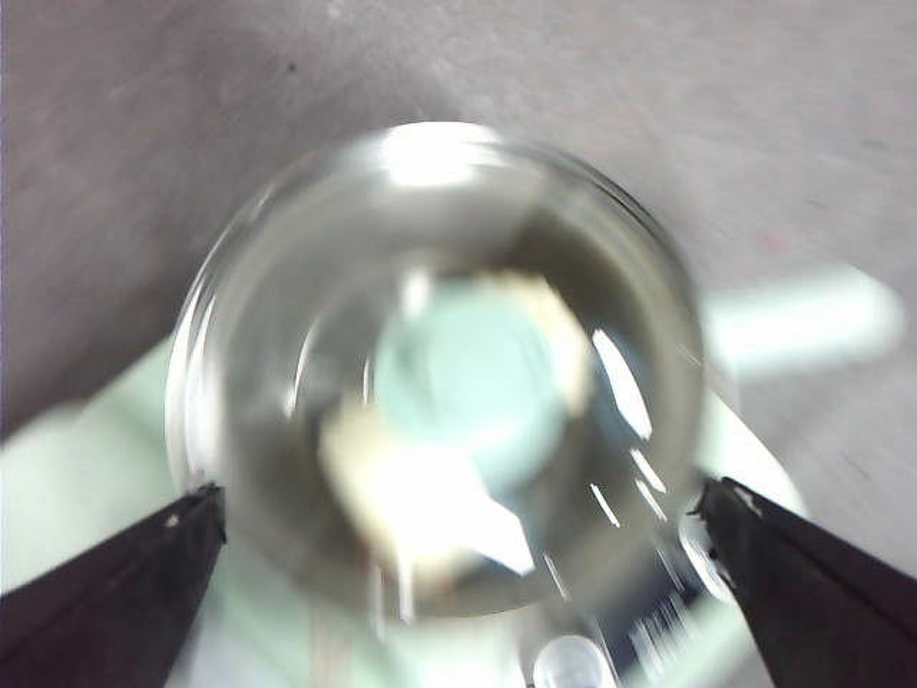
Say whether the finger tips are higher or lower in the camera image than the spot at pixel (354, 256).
lower
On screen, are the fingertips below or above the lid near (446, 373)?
below
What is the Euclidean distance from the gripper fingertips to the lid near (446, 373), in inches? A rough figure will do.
2
